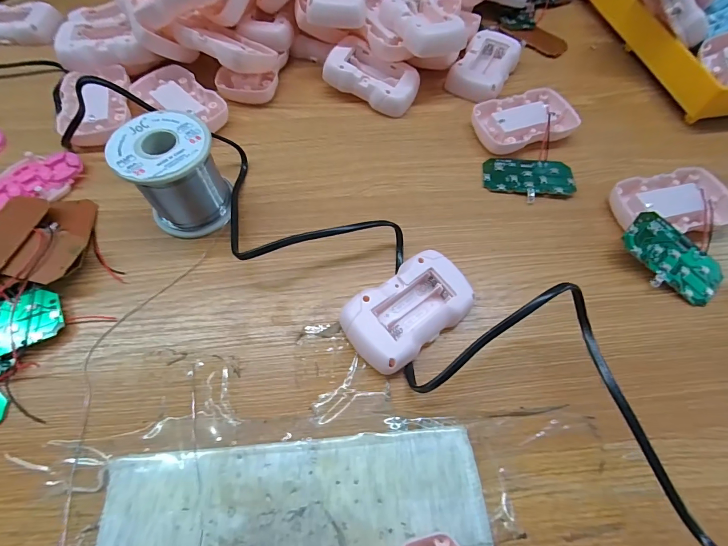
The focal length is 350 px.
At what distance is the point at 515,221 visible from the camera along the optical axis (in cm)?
28.2

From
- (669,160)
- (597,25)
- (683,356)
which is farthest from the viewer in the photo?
(597,25)

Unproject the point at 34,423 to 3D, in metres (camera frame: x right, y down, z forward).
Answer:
(-0.194, 0.089, 0.208)

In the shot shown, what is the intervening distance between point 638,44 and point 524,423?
409mm

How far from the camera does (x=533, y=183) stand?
295 mm

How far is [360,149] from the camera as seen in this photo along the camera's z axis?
0.311m

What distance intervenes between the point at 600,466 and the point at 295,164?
301 millimetres

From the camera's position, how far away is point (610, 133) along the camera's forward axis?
12.98 inches

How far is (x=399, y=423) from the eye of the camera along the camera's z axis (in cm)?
20.9

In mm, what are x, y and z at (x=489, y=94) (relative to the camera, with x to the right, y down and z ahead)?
(120, -170, 339)

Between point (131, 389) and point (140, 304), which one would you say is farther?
point (140, 304)

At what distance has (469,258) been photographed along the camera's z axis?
0.869 feet

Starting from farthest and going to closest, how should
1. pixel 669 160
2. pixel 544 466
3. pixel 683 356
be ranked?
pixel 669 160 → pixel 683 356 → pixel 544 466

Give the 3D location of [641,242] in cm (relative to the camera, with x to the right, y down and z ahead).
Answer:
(20.0, -2.2, 25.5)

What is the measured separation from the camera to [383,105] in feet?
1.063

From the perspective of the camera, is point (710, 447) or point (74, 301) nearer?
point (710, 447)

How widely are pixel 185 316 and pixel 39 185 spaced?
172 millimetres

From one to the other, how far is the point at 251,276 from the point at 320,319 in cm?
6.1

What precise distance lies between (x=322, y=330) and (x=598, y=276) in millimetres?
205

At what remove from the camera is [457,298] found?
0.232m

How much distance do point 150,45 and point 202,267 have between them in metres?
0.213

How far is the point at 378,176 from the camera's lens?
0.299m

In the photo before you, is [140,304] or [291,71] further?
[291,71]
